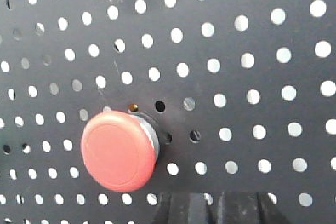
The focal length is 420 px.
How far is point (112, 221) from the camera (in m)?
0.25
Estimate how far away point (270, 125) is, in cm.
19.7
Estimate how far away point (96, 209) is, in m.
0.25
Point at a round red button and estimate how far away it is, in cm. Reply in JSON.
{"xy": [118, 151], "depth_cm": 20.5}
